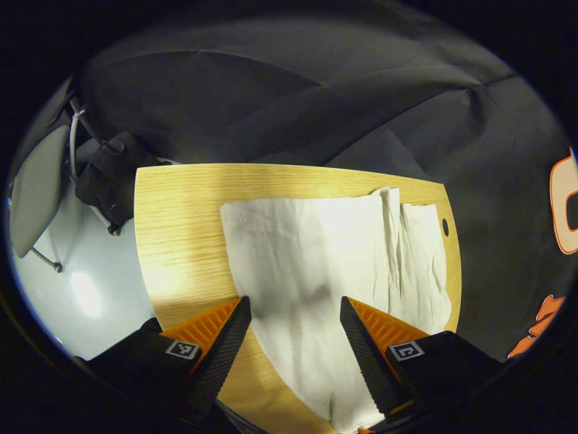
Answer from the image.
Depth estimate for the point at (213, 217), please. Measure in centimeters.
15.7 centimeters or so.
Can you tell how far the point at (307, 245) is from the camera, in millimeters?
The depth is 189 millimeters.
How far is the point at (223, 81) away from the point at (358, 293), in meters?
approx 0.607 meters
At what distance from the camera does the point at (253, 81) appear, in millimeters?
381 millimeters, roughly.
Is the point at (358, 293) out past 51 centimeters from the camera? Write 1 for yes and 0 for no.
0
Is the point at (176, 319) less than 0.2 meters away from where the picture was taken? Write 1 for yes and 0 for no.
1
